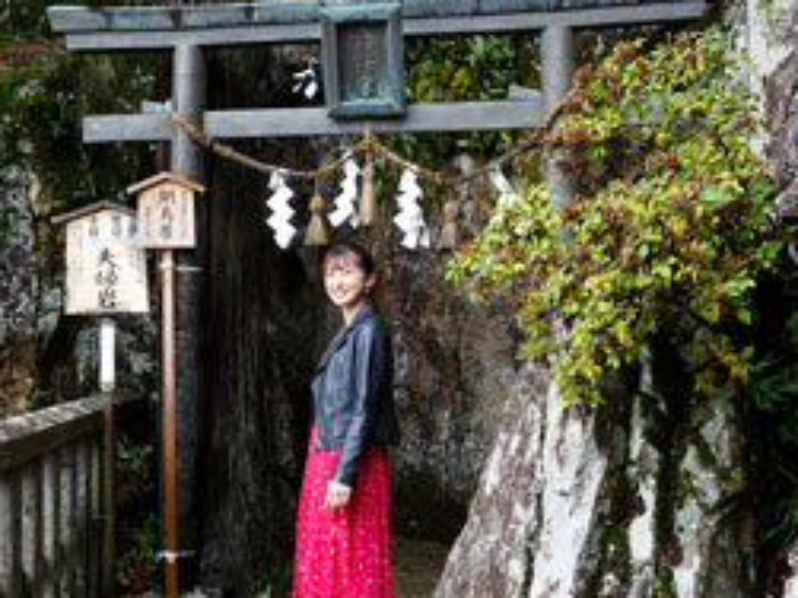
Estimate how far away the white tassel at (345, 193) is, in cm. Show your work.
Endpoints: (345, 160), (342, 226)
Actual span ≈ 38.3 cm
Span in pixels = sqrt((345 - 342)^2 + (226 - 160)^2) = 66 px
Focal length ≈ 940 px
Depth = focal length * actual span / span in pixels = 940 * 38.3 / 66 = 545.5 cm
